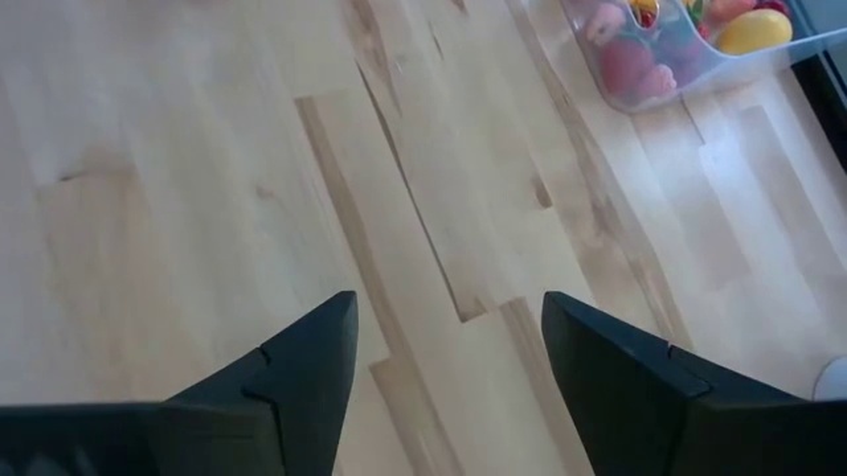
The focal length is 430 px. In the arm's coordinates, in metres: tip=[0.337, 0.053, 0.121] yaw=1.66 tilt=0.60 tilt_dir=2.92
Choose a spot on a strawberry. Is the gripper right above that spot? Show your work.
Strawberry: pixel (625, 53)
Where the gripper would land: (394, 321)
Gap right in the image ≈ 0.143 m
Gap up in the image ≈ 0.170 m
Image right, in the arm's axes = (cos(yaw), sin(yaw)) = (cos(1.66), sin(1.66)) = (-0.089, 0.996)
Image up, in the arm's axes = (-sin(yaw), cos(yaw)) = (-0.996, -0.089)
Move = gap right × image right + gap up × image up = 0.143 × (-0.089, 0.996) + 0.170 × (-0.996, -0.089) = (-0.182, 0.127) m
Goal = tip + move = (0.337, 0.053) + (-0.182, 0.127) = (0.155, 0.180) m
Length of the move = √((-0.182)² + 0.127²) = 0.222 m
Lined up (within 0.02 m)? 0.222 ≥ 0.02, so no
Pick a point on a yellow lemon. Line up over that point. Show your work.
Yellow lemon: pixel (757, 31)
Where the gripper would land: (394, 321)
Gap right in the image ≈ 0.251 m
Gap up in the image ≈ 0.202 m
Image right, in the arm's axes = (cos(yaw), sin(yaw)) = (cos(1.66), sin(1.66)) = (-0.089, 0.996)
Image up, in the arm's axes = (-sin(yaw), cos(yaw)) = (-0.996, -0.089)
Move = gap right × image right + gap up × image up = 0.251 × (-0.089, 0.996) + 0.202 × (-0.996, -0.089) = (-0.224, 0.232) m
Goal = tip + move = (0.337, 0.053) + (-0.224, 0.232) = (0.113, 0.285) m
Length of the move = √((-0.224)² + 0.232²) = 0.322 m
Lined up before the move (within 0.02 m)? 0.322 ≥ 0.02, so no
